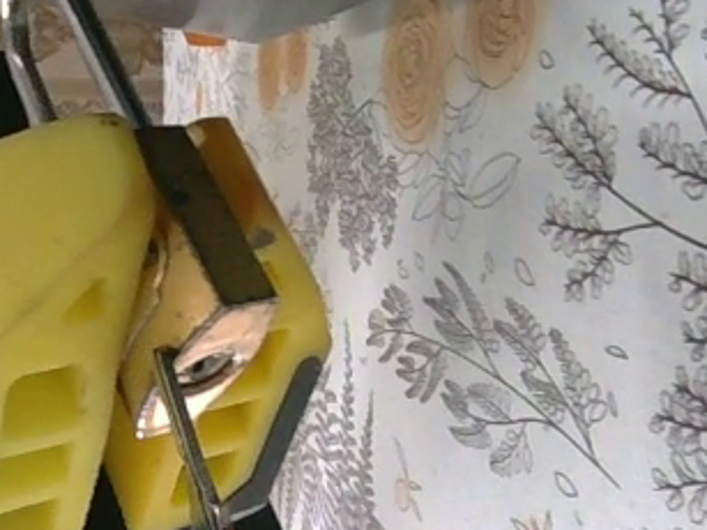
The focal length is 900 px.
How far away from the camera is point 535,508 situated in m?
0.163

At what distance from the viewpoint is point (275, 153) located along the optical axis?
343 mm

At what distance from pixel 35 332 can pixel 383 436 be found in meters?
0.153

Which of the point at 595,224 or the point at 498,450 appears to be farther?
the point at 498,450

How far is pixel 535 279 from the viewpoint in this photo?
0.162 m

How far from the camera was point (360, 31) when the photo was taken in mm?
246

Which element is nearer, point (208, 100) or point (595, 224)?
point (595, 224)

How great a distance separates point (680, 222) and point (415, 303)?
94 mm

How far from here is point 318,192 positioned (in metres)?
0.289

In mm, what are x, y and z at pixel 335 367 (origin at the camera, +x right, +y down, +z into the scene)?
(-6, 31, 276)

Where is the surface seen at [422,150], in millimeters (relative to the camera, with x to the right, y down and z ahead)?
(15, -26, 208)

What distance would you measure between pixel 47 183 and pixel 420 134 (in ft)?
0.412

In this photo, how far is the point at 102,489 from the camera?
0.138 metres

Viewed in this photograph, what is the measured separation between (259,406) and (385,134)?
0.387 ft

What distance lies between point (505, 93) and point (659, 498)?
3.03 inches

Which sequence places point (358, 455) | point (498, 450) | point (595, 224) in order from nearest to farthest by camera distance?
point (595, 224), point (498, 450), point (358, 455)

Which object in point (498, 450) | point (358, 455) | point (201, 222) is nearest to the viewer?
point (201, 222)

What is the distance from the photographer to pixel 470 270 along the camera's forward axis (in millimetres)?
186

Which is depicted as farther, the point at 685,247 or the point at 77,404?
the point at 685,247

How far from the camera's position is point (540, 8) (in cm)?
15.9

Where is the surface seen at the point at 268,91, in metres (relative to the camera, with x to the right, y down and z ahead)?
(-0.034, -0.068, 0.349)

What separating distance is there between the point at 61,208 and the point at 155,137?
14 millimetres

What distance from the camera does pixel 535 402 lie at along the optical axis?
0.535 ft
